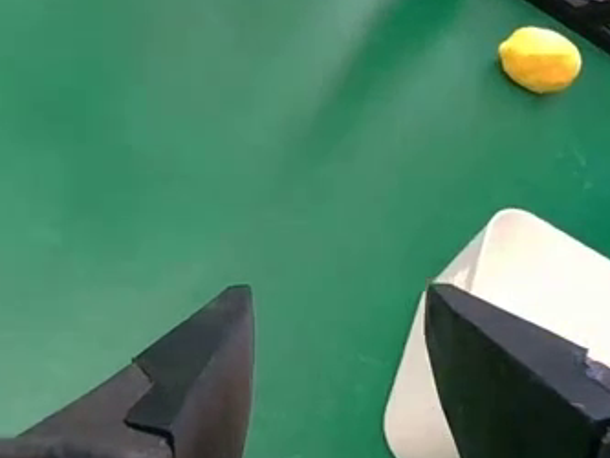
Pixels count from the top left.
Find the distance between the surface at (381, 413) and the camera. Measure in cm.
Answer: About 33.3 centimetres
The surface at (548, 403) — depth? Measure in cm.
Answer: About 6.7 centimetres
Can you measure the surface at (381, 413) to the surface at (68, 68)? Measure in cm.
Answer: About 27.9 centimetres
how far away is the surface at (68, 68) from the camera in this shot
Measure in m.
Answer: About 0.362 metres
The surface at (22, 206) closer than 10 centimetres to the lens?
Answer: No
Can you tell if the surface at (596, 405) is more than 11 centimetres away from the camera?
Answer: No
